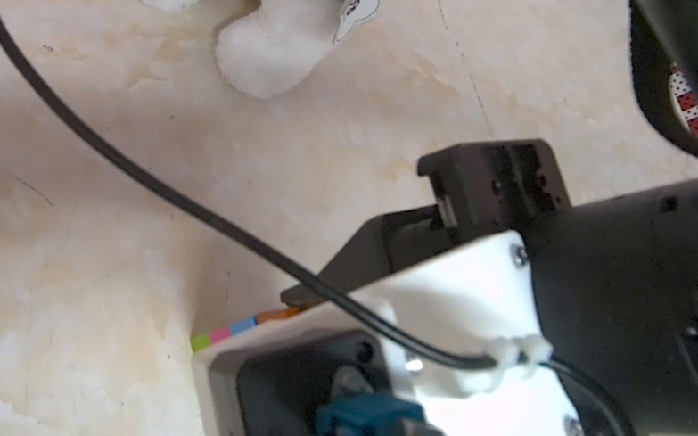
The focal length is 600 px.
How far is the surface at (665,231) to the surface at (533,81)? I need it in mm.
I'd say 458 millimeters.
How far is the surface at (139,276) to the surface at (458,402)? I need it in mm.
I'd say 182 millimeters.
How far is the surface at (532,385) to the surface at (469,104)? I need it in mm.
I'd say 380 millimeters.
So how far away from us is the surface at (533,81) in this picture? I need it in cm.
60.4 centimeters, roughly.
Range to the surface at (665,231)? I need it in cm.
17.1 centimeters or so.
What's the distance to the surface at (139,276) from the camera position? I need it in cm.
It's roughly 28.8 centimeters from the lens.
